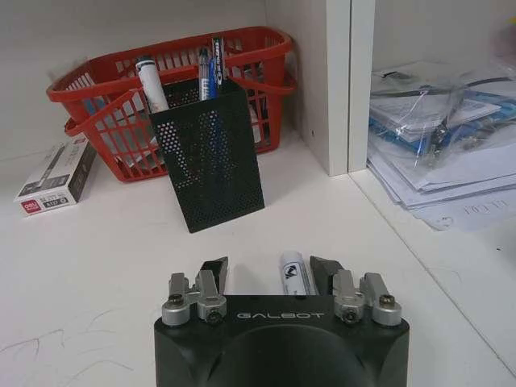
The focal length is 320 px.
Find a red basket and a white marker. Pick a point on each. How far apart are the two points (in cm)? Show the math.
Red basket: pixel (89, 90), depth ≈ 28.0 cm
White marker: pixel (294, 277), depth ≈ 20.3 cm
Difference across the image ≈ 22.7 cm
Depth difference = 28.0 - 20.3 = 7.7 cm
Straight-line distance = √(difference across the image² + depth difference²) = √(22.7² + 7.7²) = 24.0 cm
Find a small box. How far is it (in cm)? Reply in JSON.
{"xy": [54, 185], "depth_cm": 34.2}
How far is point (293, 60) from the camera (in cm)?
34.7
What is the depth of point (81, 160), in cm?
39.4
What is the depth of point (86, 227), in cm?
30.9
